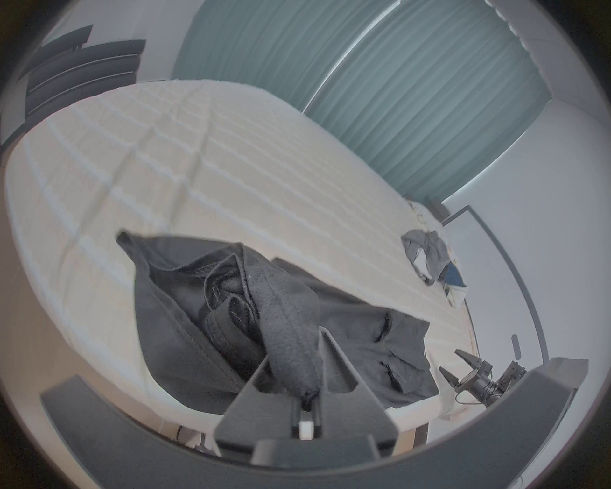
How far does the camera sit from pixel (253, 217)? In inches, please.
~9.8 in.
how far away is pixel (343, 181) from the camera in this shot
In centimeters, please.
~57.9 cm.
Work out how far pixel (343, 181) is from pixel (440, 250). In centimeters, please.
~46.5 cm.
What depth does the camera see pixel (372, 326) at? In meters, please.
~0.186 m.
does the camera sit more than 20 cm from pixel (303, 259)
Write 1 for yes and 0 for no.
1
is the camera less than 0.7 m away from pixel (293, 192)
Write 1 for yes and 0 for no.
1
